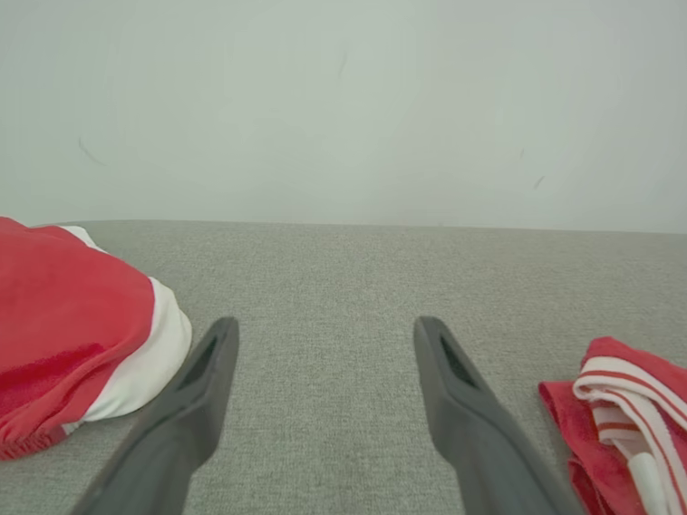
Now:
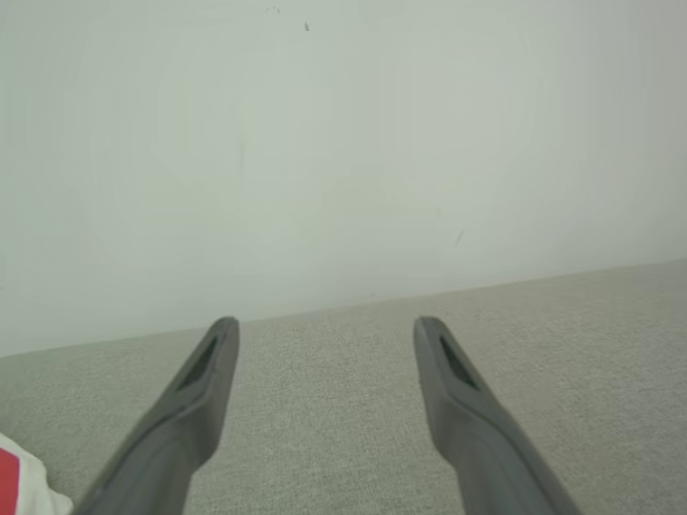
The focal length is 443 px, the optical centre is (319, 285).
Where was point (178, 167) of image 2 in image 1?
[280, 69]
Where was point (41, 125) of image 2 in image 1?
[159, 10]
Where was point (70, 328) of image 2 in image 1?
[157, 212]
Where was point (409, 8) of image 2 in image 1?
out of view
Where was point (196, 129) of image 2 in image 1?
[303, 32]
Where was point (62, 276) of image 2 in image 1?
[158, 161]
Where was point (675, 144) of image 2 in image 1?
out of view
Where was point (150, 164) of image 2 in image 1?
[255, 63]
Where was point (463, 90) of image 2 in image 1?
[576, 28]
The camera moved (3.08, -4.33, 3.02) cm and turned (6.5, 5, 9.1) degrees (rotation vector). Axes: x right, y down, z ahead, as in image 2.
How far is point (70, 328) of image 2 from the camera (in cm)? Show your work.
In image 1: (157, 212)
Lens distortion: small
Corrected for the turn = (157, 212) rotated by (-6.5, -5, -9.1) degrees = (108, 291)
Parallax in x = 108 - 70 = 38 px
Pixels from centre = 108 - 319 = -211 px
Depth = (focal length * move right - pixels from centre * move ahead) / parallax = (443 * 3.08 - (-211) * 3.02) / 38 = (1364.44 - (-637.22)) / 38 = 2001.66 / 38 = 52.7 cm
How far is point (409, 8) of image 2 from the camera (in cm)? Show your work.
In image 1: out of view, so can't triangulate
Depth by eye: about 44.0 cm
